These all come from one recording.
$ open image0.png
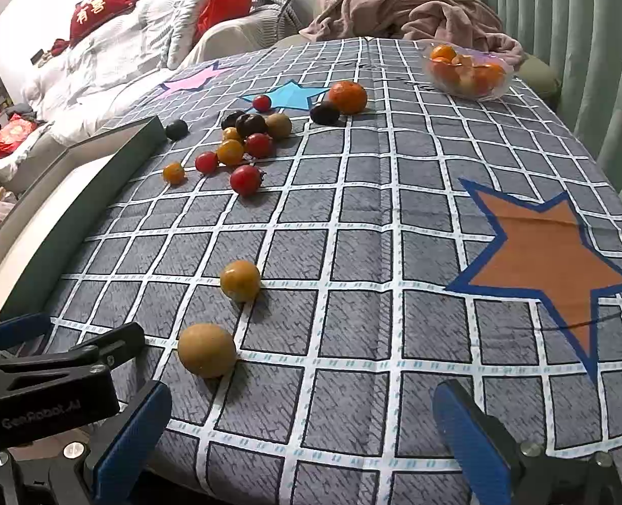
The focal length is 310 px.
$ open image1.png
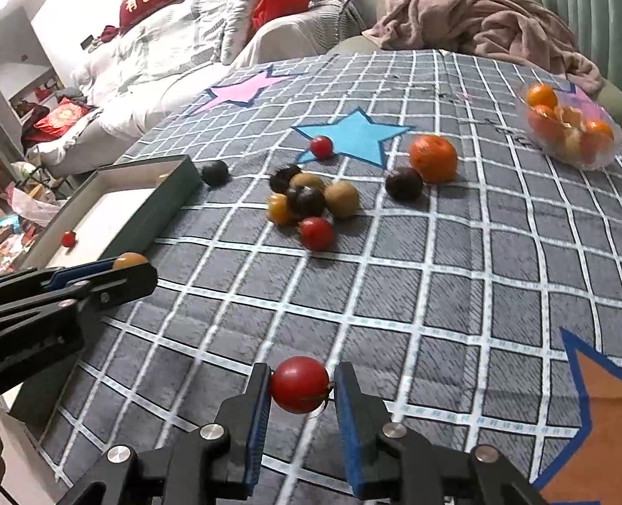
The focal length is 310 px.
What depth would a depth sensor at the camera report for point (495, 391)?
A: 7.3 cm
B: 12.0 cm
B: 12.0 cm

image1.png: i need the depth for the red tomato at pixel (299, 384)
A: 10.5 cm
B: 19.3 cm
A: 10.5 cm

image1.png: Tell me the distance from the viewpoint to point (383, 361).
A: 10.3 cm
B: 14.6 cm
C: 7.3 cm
B: 14.6 cm

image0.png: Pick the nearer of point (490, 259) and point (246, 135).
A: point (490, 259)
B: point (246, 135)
A: point (490, 259)

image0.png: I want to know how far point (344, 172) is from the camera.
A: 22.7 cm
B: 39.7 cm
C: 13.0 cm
A: 22.7 cm

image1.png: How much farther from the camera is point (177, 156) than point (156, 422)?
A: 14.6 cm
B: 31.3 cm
A: 14.6 cm

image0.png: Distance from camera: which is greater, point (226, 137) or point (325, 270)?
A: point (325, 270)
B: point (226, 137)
B: point (226, 137)

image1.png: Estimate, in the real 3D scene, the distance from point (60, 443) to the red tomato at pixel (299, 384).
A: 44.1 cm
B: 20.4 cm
B: 20.4 cm

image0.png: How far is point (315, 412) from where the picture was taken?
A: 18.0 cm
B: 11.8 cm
B: 11.8 cm

